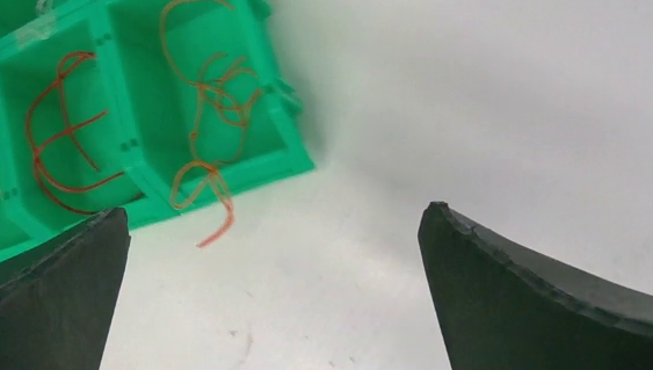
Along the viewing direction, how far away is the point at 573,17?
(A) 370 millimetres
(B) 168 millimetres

A

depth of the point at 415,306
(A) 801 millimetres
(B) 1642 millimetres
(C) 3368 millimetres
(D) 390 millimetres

D

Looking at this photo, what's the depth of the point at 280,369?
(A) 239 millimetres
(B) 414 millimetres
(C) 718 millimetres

B

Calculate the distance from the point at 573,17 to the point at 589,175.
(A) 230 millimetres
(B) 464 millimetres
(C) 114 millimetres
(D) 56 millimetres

C

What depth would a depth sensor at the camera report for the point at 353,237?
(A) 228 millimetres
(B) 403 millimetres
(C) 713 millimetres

B

